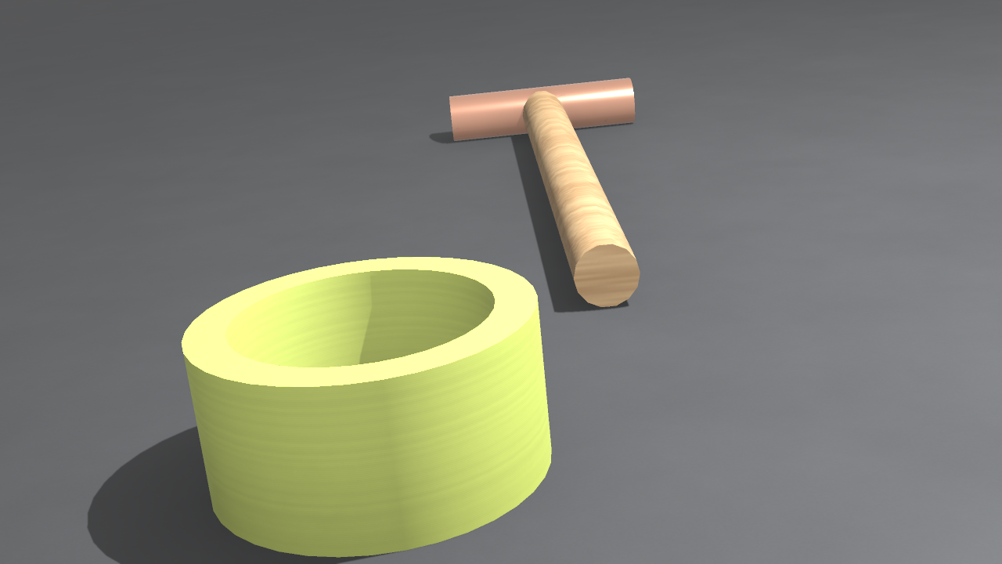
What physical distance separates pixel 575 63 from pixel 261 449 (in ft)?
2.35

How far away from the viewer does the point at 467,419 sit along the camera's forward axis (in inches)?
12.90

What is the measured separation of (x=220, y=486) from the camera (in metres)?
0.34

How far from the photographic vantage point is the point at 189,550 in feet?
1.12

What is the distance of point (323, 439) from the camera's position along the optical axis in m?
0.32

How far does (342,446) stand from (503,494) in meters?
0.05

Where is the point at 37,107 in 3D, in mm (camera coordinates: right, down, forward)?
(-379, -142, 1046)

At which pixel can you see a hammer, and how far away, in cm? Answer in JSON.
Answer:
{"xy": [566, 171], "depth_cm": 58.3}

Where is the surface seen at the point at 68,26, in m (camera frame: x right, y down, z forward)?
(-0.546, -0.323, 1.618)

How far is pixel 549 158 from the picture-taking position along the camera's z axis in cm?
62.0

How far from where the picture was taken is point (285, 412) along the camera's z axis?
31.9 cm

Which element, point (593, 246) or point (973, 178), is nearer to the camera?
point (593, 246)

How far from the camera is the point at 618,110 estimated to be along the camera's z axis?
30.21 inches

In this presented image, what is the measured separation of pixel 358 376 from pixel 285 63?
0.87 meters

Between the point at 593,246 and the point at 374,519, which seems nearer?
the point at 374,519

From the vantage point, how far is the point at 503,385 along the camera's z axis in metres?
0.33

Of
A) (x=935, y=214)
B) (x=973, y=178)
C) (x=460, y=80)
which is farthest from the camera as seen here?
(x=460, y=80)

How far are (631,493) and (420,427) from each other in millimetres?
65
